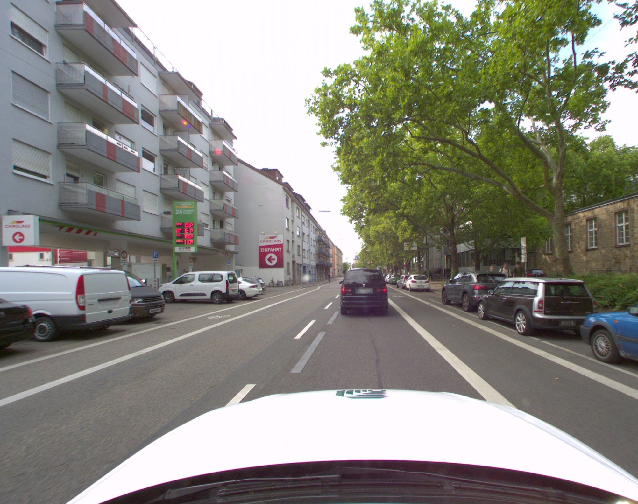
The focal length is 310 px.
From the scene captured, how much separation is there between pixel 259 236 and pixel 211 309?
79.1 ft

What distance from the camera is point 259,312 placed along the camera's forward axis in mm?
13098

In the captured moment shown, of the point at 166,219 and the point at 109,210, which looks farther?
the point at 166,219

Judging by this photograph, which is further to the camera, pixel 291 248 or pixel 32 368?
pixel 291 248

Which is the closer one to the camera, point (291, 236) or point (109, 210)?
point (109, 210)

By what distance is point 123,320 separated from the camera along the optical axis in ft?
32.2

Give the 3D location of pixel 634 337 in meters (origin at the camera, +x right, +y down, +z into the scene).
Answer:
(4.84, 1.29, 4.10)

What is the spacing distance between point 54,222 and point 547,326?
64.8 ft

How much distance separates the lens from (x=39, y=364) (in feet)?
21.1

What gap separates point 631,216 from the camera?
78.2ft

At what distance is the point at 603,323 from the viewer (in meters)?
4.66

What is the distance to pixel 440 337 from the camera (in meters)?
6.82

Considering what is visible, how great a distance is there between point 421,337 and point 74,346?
8388mm

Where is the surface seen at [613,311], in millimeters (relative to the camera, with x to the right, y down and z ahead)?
(4990, 988, 4585)

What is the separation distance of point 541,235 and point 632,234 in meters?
7.05

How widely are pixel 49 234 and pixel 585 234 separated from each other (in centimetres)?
4341

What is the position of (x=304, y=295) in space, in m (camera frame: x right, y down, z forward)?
(-0.91, 3.21, 23.08)

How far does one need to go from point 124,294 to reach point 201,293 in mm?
8093

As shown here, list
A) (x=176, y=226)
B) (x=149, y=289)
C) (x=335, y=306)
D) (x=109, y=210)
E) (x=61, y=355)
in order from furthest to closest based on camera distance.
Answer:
(x=176, y=226)
(x=109, y=210)
(x=335, y=306)
(x=149, y=289)
(x=61, y=355)

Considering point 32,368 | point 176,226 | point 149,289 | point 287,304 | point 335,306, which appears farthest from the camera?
point 176,226

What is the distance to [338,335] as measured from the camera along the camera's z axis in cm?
746

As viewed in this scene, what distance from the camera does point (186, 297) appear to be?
18.2 metres

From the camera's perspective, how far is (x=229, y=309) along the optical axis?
15141mm
